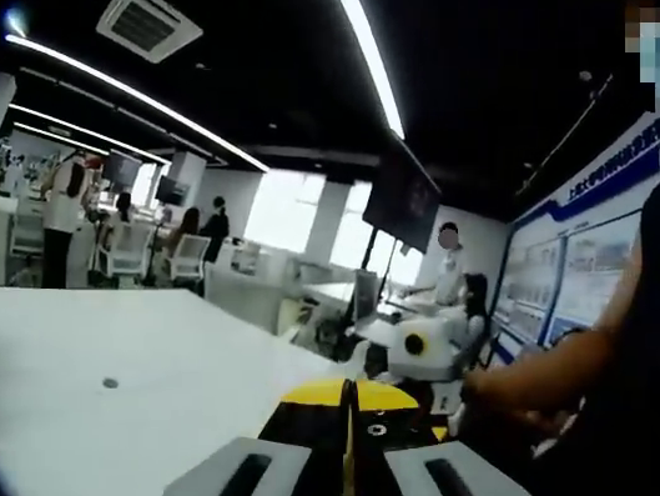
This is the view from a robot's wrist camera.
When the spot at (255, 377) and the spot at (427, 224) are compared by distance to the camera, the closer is the spot at (255, 377).
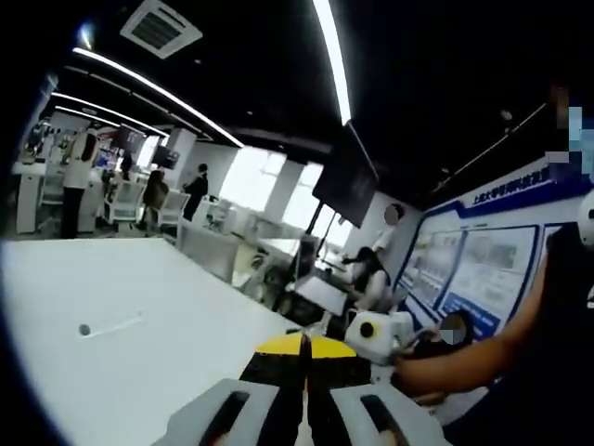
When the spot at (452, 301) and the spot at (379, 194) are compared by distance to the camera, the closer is the spot at (452, 301).
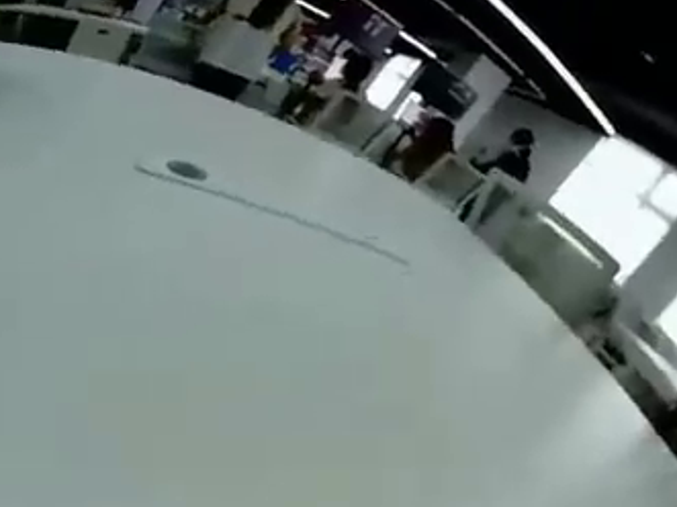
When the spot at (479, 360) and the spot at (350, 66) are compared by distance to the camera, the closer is the spot at (479, 360).
